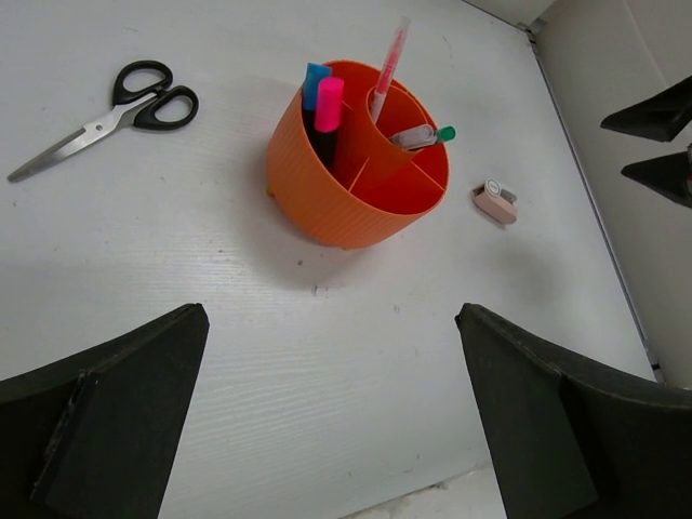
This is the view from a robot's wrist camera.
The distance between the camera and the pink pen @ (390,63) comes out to 30.5 centimetres.
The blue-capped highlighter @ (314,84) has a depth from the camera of 30.6 centimetres.
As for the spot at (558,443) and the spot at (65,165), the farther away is the spot at (65,165).
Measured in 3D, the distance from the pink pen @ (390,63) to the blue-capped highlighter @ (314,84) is 5.8 centimetres.
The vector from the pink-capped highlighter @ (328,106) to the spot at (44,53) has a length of 22.4 centimetres.
